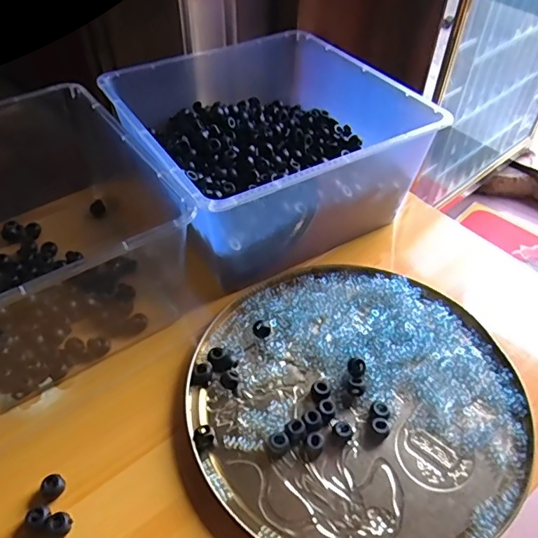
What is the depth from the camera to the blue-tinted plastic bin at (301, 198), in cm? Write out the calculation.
Edge pixels: (191, 225), (447, 111)
Actual size parallel to the image plane ≈ 34.5 cm
Size in the image = √((447 − 191)² + (225 − 111)²) = 280 px
Focal length ≈ 490 px
Distance from the camera = focal length × actual size ÷ size in the image = 490 × 34.5 ÷ 280 = 60.4 cm
